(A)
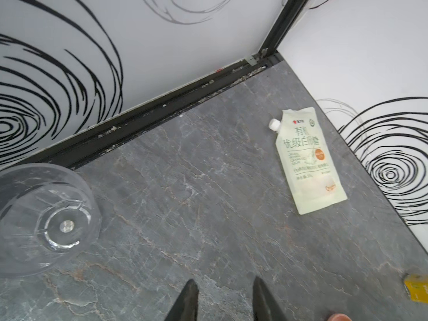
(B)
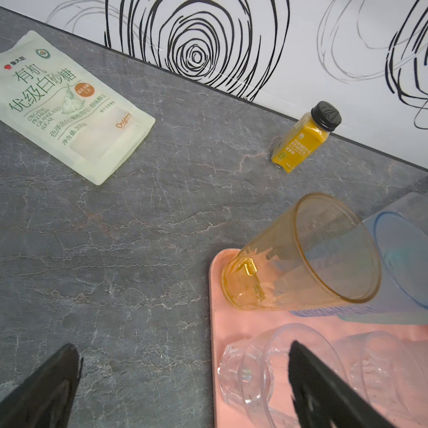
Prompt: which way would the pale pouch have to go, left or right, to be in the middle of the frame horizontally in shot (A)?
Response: left

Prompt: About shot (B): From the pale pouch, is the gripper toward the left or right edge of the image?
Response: right

